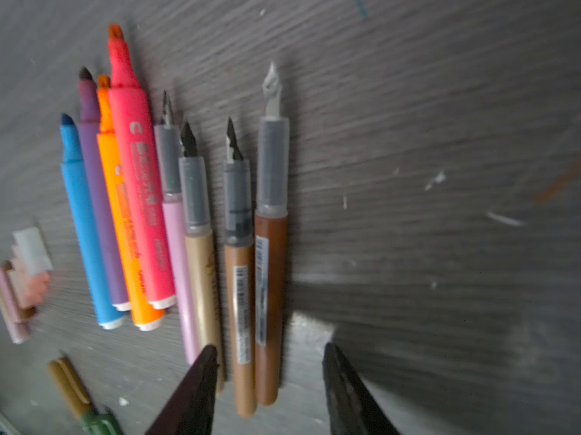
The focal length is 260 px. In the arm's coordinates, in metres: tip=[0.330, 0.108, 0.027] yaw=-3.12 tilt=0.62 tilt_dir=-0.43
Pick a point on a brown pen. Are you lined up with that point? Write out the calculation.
Brown pen: at (271, 213)
Spot straight below the gripper: (282, 342)
Error right in the picture: about -0.002 m
Error up in the picture: about 0.049 m
Picture right, in the arm's axes = (cos(yaw), sin(yaw)) = (cos(-3.12), sin(-3.12)) = (-1.000, -0.022)
Picture up, in the arm's axes = (-sin(yaw), cos(yaw)) = (0.022, -1.000)
Move = error right * picture right + error up * picture up = -0.002 * (-1.000, -0.022) + 0.049 * (0.022, -1.000) = (0.003, -0.049) m
Target = tip + move = (0.330, 0.108) + (0.003, -0.049) = (0.333, 0.059) m
Distance to move = sqrt(0.003^2 + (-0.049)^2) = 0.049 m
Lined up (within 0.02 m)? 0.049 >= 0.02, so no
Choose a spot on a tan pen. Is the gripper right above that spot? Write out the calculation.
Tan pen: at (236, 169)
Spot straight below the gripper: (282, 342)
Error right in the picture: about -0.017 m
Error up in the picture: about 0.063 m
Picture right, in the arm's axes = (cos(yaw), sin(yaw)) = (cos(-3.12), sin(-3.12)) = (-1.000, -0.022)
Picture up, in the arm's axes = (-sin(yaw), cos(yaw)) = (0.022, -1.000)
Move = error right * picture right + error up * picture up = -0.017 * (-1.000, -0.022) + 0.063 * (0.022, -1.000) = (0.018, -0.063) m
Target = tip + move = (0.330, 0.108) + (0.018, -0.063) = (0.348, 0.045) m
Distance to move = sqrt(0.018^2 + (-0.063)^2) = 0.066 m
Lined up (within 0.02 m)? 0.066 >= 0.02, so no
